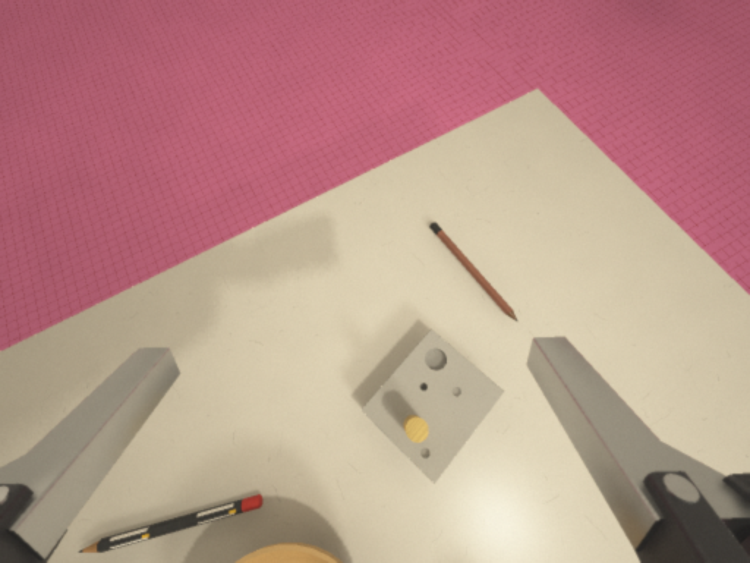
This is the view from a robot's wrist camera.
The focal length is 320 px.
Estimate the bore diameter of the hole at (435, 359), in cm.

2 cm

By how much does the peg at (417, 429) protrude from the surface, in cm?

4 cm

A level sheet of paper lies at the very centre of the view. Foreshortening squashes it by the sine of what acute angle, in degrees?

70°

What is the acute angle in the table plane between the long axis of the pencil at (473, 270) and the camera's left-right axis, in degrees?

55°

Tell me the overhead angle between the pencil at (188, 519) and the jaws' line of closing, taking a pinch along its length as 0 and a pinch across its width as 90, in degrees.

13°

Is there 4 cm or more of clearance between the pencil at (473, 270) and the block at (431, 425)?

yep

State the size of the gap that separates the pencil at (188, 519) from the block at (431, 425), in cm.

11 cm

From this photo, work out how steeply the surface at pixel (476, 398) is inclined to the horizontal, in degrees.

0°

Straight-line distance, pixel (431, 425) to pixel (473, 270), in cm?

15 cm

